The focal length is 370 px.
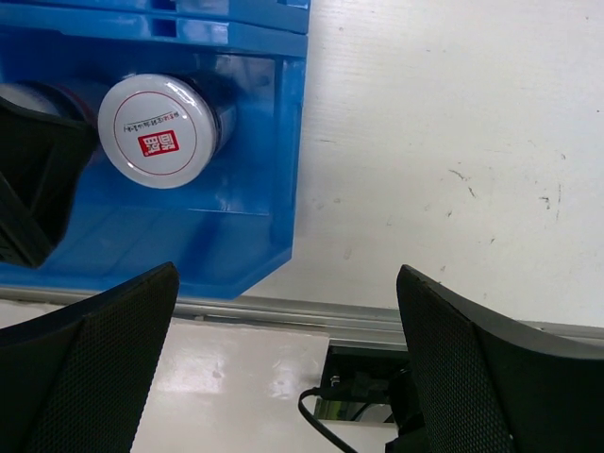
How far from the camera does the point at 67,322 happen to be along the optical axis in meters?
0.087

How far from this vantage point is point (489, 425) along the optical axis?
0.077 metres

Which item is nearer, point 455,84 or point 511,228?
point 455,84

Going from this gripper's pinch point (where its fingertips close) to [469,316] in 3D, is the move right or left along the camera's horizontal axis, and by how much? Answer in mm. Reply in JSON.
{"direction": "right", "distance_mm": 48}

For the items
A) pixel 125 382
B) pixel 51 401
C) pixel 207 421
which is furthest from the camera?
pixel 207 421

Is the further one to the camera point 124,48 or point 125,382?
point 124,48

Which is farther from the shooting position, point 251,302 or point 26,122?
point 251,302

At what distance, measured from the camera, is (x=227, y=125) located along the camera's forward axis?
24.8 centimetres

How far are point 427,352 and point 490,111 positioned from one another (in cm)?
24.6

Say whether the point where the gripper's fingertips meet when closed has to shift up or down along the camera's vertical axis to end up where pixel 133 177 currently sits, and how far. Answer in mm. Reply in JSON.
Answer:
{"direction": "up", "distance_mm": 47}

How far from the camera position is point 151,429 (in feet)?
1.415

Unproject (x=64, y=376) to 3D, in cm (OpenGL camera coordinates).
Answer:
(-5.2, -3.1, -7.9)

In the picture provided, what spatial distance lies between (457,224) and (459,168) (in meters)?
0.051

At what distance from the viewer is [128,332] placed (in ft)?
0.354

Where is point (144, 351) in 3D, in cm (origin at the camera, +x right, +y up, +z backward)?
(-5.1, -3.9, -11.9)

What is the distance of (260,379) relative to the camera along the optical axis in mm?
399

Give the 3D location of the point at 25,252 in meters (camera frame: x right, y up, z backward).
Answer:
(-0.111, -0.008, -0.147)

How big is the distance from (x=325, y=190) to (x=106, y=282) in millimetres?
180

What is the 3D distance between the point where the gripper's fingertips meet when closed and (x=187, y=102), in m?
0.107

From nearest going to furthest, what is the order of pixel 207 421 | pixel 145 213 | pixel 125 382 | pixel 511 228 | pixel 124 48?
pixel 125 382, pixel 124 48, pixel 145 213, pixel 511 228, pixel 207 421

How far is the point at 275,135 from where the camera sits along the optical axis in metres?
0.247

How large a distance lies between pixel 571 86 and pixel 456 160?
9.8 cm

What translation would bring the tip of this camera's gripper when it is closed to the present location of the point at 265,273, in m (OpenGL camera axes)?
(-0.019, -0.011, -0.103)

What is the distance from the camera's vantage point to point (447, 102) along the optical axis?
0.939 ft

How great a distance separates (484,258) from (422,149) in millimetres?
125

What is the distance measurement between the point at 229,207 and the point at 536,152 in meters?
0.261

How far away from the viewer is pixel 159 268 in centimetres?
13.7
